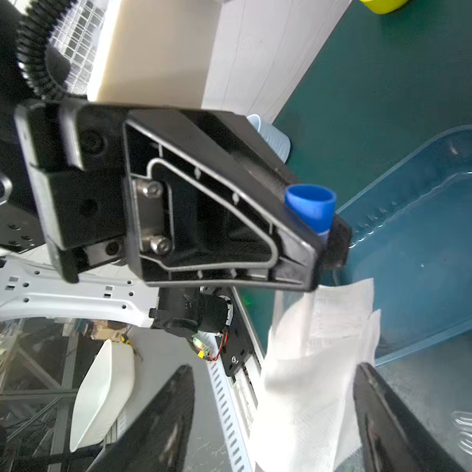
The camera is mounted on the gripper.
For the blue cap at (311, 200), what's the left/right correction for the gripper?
Right by 0.5 in.
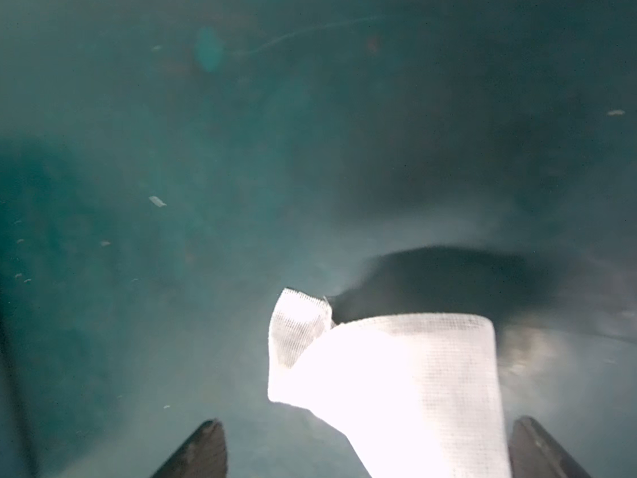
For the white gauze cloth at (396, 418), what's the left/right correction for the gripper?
Right by 0.4 in.
